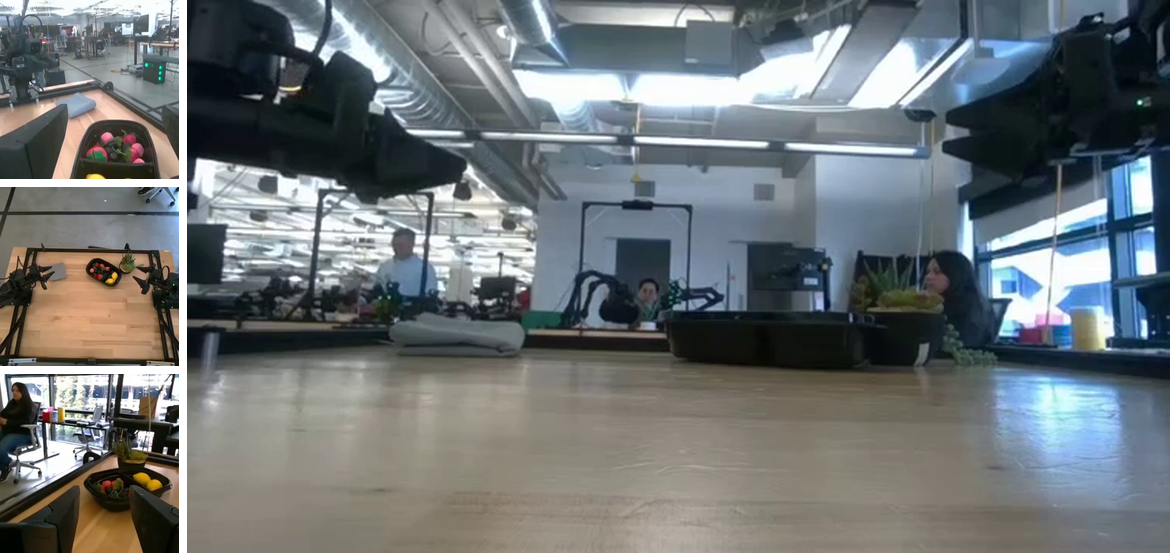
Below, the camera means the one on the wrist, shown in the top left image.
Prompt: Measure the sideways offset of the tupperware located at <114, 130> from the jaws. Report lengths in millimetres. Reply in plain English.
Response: The lateral move that lines the hand up with the tupperware located at <114, 130> is 31 mm to the right.

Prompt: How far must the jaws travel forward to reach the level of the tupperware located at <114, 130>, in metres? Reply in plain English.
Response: Along where the gripper points, the separation between its tips and the tupperware located at <114, 130> is 0.273 m.

